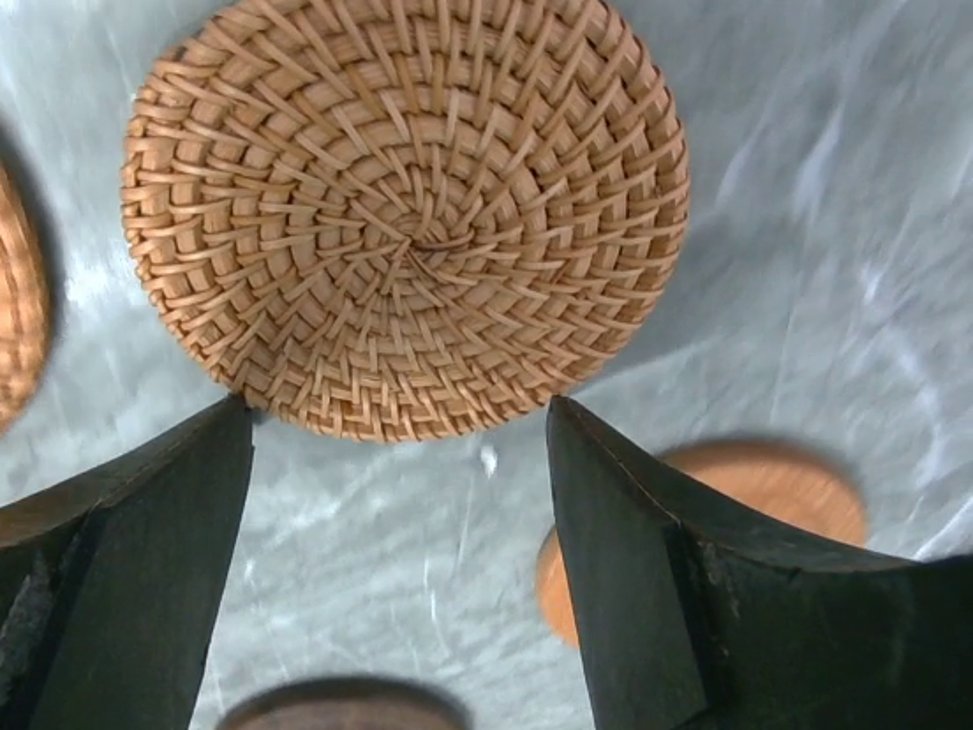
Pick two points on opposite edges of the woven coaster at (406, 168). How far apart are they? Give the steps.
Real size: about 9.6 cm
Edges: (169, 328), (645, 53)
Size in pixels = sqrt((645 - 169)^2 + (328 - 53)^2) = 550 px
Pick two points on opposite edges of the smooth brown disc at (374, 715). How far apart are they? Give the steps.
Real size: about 7.4 cm
Edges: (231, 715), (455, 715)
Size in pixels = 455 - 231 = 224 px
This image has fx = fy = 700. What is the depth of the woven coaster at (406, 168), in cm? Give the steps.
Distance = focal length * real size / size in pixels = 700 * 9.6 / 550 = 12.2 cm
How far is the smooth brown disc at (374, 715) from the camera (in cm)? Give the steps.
Distance = focal length * real size / size in pixels = 700 * 7.4 / 224 = 23.1 cm
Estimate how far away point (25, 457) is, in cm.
15.3
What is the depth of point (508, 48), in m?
0.108
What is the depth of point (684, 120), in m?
0.121
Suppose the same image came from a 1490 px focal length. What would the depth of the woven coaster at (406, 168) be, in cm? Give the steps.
Distance = focal length * real size / size in pixels = 1490 * 9.6 / 550 = 26.0 cm
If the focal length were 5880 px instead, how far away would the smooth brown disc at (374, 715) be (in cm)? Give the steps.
Distance = focal length * real size / size in pixels = 5880 * 7.4 / 224 = 194.2 cm
